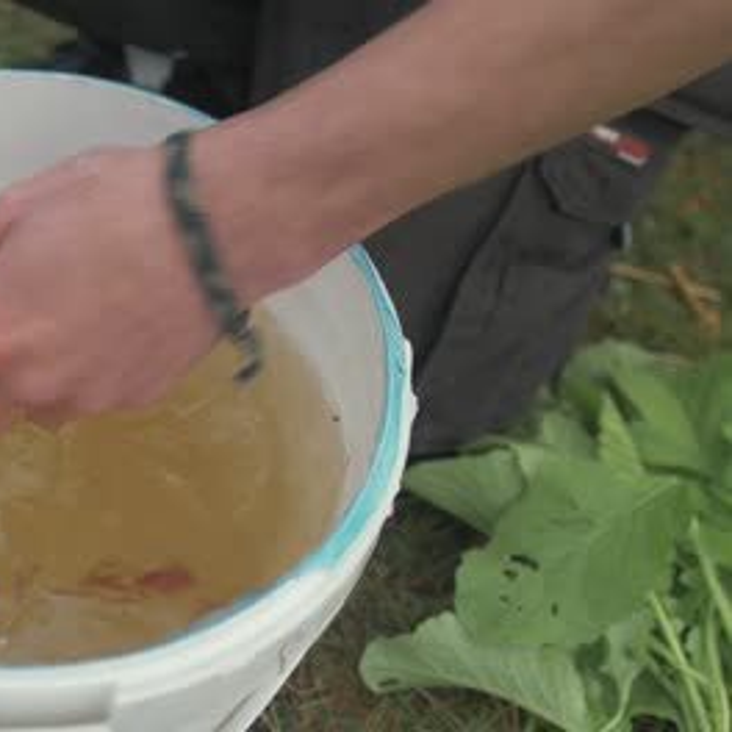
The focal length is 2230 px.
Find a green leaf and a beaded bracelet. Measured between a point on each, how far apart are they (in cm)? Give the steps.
Green leaf: at (572, 555), depth: about 95.3 cm
Beaded bracelet: at (206, 256), depth: about 69.6 cm
Difference in the image plane: about 20.6 cm
Depth difference = 95.3 - 69.6 = 25.7 cm
Total distance = sqrt(difference in the image plane^2 + depth difference^2) = sqrt(20.6^2 + 25.7^2) = 32.9 cm
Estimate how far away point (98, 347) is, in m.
0.706
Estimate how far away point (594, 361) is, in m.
1.123
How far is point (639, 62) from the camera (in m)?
0.679
